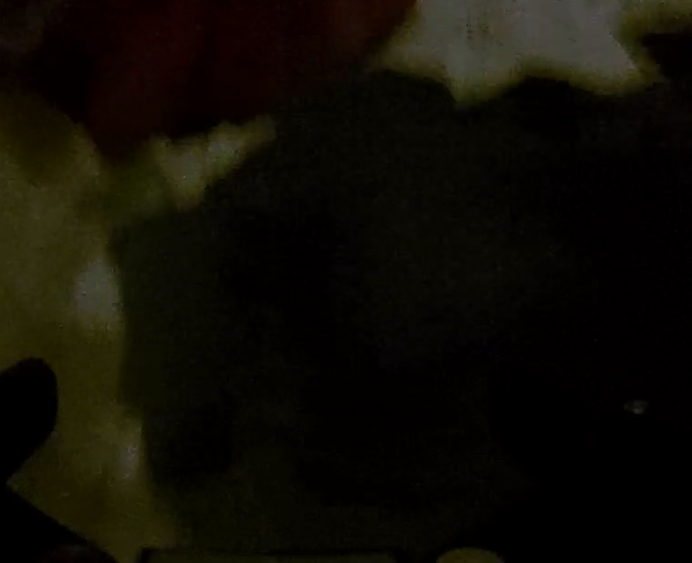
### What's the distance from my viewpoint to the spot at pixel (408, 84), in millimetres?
390 millimetres

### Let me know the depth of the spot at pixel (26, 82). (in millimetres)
324 millimetres

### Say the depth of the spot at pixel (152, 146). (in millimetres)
394 millimetres

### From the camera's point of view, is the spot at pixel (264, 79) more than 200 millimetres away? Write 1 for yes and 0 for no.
1

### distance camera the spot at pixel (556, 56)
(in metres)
0.512 metres

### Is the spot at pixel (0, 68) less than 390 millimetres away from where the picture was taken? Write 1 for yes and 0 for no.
1

